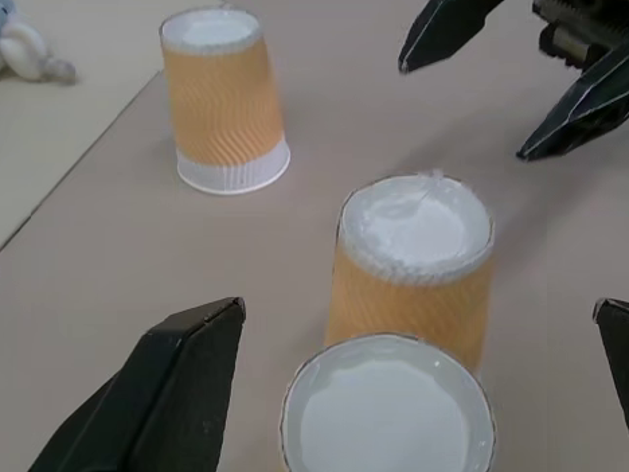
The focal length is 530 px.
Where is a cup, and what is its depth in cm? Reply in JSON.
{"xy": [223, 100], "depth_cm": 29.0}
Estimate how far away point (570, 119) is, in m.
0.174
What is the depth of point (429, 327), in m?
0.176
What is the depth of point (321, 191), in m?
0.320
